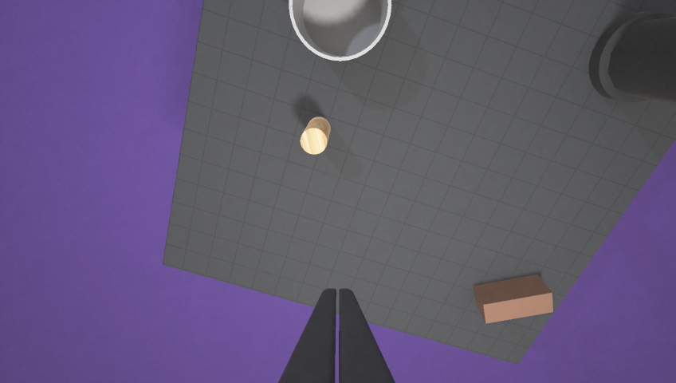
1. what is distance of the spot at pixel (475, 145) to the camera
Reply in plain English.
The z-distance from the camera to the spot at pixel (475, 145) is 42.3 cm.
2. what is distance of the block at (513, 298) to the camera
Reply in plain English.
The z-distance from the camera to the block at (513, 298) is 45.7 cm.
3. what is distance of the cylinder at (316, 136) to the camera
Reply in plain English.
The z-distance from the camera to the cylinder at (316, 136) is 35.9 cm.
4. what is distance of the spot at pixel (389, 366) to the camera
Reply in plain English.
The z-distance from the camera to the spot at pixel (389, 366) is 155.4 cm.
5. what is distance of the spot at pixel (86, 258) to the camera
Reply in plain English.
The z-distance from the camera to the spot at pixel (86, 258) is 139.6 cm.
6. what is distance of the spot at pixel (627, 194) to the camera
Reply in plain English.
The z-distance from the camera to the spot at pixel (627, 194) is 44.0 cm.
